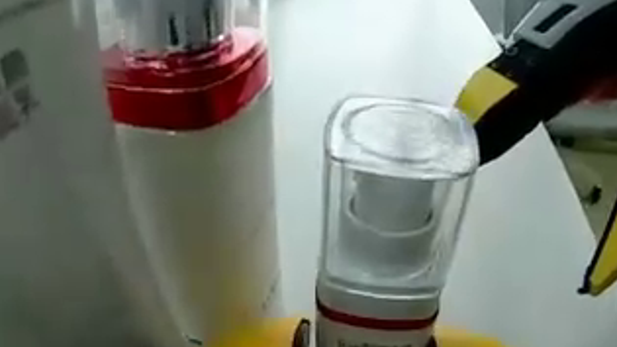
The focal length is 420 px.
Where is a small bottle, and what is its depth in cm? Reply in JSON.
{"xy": [404, 155], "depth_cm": 6.8}
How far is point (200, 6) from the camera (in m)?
0.078
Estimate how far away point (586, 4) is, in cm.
15.2
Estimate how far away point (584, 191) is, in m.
1.654
